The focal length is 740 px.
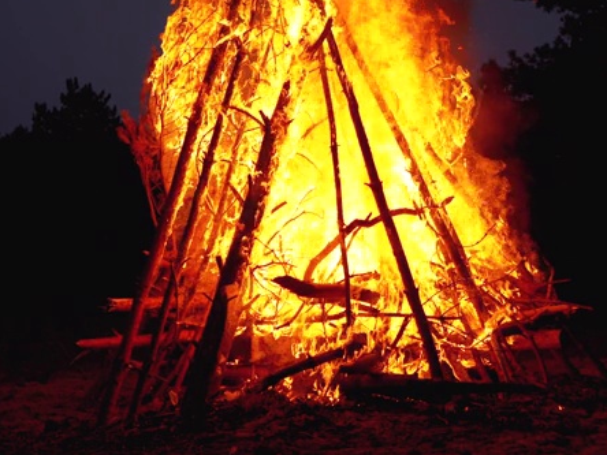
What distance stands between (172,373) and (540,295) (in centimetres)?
337

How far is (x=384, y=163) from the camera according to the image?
20.9 ft

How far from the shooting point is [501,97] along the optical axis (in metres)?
18.2

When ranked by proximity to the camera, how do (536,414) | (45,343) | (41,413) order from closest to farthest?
1. (536,414)
2. (41,413)
3. (45,343)

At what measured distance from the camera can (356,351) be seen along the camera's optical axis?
5.52m

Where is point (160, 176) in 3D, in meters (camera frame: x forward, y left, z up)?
(6.37, 1.21, 0.43)

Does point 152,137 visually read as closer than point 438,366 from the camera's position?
No

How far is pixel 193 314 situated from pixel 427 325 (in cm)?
199

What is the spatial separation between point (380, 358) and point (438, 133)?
2.20 m

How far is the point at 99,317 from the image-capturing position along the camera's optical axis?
1214 cm

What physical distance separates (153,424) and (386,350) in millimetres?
1832

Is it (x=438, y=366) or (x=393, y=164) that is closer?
(x=438, y=366)

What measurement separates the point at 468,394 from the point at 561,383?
129 centimetres

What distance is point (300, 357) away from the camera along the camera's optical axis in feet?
20.1

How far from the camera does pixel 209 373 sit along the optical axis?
513 centimetres

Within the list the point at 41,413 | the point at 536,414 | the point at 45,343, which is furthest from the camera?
the point at 45,343

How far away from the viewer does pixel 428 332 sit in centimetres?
540

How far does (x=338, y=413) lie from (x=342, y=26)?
3.14m

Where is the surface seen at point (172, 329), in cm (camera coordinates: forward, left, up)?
(583, 102, -80)

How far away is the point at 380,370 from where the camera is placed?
5520 mm

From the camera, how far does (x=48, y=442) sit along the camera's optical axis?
483 centimetres

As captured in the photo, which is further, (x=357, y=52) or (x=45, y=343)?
(x=45, y=343)

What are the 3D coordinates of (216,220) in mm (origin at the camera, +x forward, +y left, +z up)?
(6305, 731, 57)
